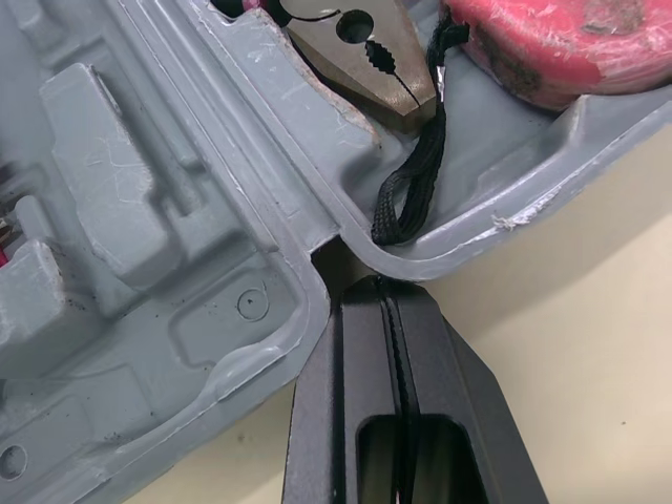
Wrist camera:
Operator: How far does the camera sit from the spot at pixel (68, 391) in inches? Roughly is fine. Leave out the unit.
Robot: 4
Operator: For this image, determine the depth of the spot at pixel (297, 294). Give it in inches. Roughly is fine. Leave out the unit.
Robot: 3
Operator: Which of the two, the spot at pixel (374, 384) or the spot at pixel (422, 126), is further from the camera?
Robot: spot at pixel (422, 126)
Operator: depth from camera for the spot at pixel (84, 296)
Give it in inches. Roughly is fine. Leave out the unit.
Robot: 4
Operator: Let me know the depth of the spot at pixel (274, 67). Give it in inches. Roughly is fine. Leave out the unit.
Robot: 4
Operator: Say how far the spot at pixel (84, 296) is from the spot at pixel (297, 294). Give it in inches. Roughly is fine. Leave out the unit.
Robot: 2
